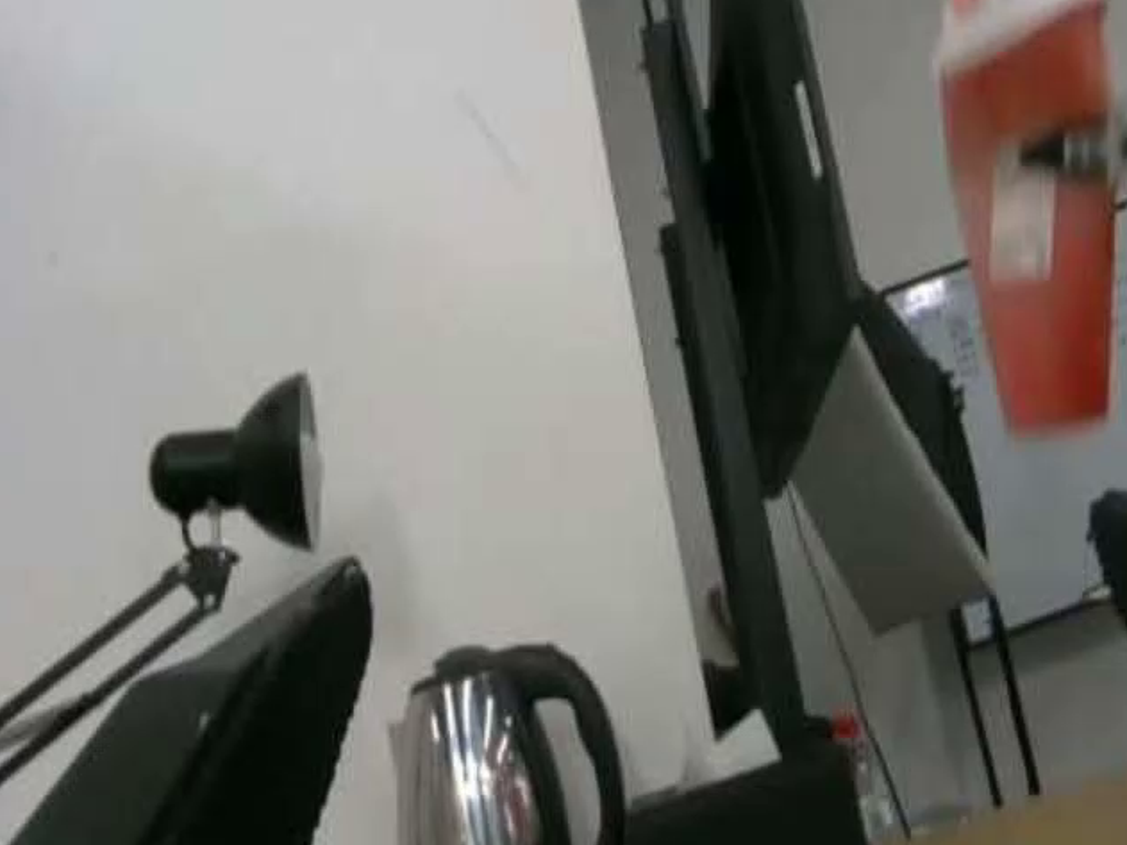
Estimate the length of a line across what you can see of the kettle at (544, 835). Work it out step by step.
True span ≈ 21.2 cm
Endpoints: (401, 841), (624, 833)
Span in pixels = √((624 - 401)² + (841 - 833)²) = 223 px
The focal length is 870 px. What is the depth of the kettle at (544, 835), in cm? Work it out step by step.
Depth = focal length × true span / span in pixels = 870 × 21.2 / 223 = 82.7 cm
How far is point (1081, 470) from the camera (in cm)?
283.8
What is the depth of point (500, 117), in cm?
102.8
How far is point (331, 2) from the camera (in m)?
1.054
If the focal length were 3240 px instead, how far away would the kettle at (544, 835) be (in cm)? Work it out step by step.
Depth = focal length × true span / span in pixels = 3240 × 21.2 / 223 = 308.0 cm
